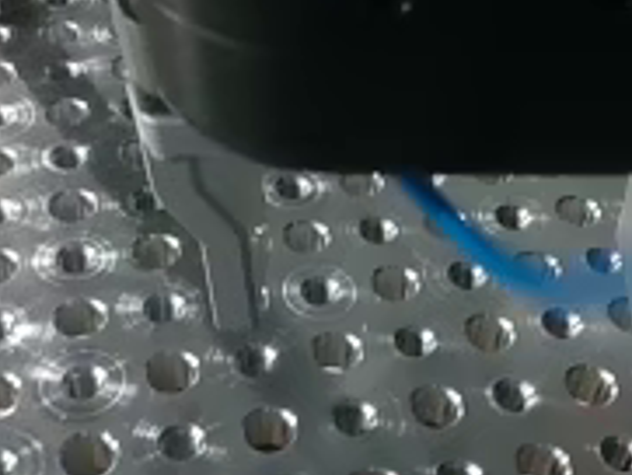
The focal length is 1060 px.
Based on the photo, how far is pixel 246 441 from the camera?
0.17 metres

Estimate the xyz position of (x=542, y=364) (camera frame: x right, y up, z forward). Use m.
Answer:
(0.040, -0.023, 0.186)

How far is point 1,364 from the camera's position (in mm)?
179

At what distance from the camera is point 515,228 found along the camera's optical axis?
210mm

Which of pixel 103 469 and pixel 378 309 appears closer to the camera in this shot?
pixel 103 469

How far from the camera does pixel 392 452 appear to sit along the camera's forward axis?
0.17m

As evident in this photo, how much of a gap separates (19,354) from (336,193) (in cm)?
6.9

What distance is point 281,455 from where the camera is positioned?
0.17 m

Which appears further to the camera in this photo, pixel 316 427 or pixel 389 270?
pixel 389 270

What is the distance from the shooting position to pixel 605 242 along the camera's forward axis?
8.18 inches

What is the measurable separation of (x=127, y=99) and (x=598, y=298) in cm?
10.7

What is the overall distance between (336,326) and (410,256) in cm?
2.3

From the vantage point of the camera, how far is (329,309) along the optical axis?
0.629 ft

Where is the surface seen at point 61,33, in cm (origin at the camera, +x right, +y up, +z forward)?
(-5.8, 4.7, 24.7)

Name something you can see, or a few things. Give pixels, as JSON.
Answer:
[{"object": "cable", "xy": [483, 249]}]

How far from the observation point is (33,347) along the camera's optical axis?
182 millimetres

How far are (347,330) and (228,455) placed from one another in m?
0.03
